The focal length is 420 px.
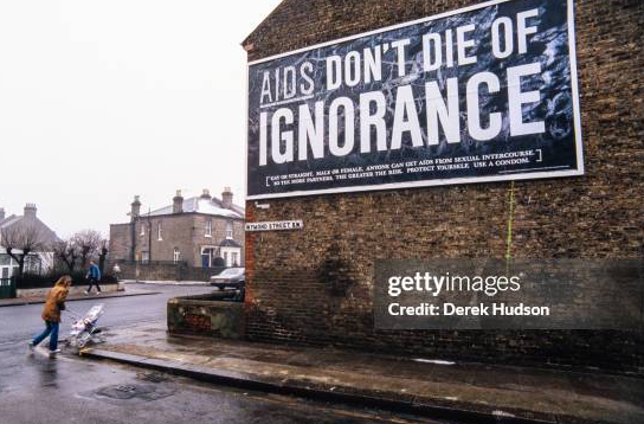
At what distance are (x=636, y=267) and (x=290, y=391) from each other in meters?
5.78

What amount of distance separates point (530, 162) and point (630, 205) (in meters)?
1.61

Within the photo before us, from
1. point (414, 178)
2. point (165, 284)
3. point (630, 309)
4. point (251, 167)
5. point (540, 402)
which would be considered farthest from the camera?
point (165, 284)

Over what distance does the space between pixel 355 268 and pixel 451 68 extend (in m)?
4.40

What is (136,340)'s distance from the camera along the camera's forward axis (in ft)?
32.2

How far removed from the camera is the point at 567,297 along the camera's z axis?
7264 mm

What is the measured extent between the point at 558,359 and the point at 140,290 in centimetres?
2815

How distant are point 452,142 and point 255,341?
239 inches

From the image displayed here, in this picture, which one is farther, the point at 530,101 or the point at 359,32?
the point at 359,32

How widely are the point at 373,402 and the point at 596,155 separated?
540cm

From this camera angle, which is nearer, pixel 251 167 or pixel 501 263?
pixel 501 263

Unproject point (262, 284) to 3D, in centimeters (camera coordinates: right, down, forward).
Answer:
(-139, 168, 974)

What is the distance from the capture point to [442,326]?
8019 millimetres

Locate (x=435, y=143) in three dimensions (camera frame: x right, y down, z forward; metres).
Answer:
(2.20, -1.33, 8.33)

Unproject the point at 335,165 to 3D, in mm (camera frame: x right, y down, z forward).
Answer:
(291, -1018, 9245)

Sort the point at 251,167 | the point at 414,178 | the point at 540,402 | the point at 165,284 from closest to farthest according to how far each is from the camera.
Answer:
the point at 540,402 < the point at 414,178 < the point at 251,167 < the point at 165,284

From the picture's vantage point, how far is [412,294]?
27.1 feet

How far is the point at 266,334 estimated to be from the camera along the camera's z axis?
31.3 feet

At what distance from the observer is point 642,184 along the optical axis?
690 cm

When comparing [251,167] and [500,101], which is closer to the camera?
[500,101]

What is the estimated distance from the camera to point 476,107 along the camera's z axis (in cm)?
810

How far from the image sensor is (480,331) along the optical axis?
772cm

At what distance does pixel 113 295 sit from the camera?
2496cm
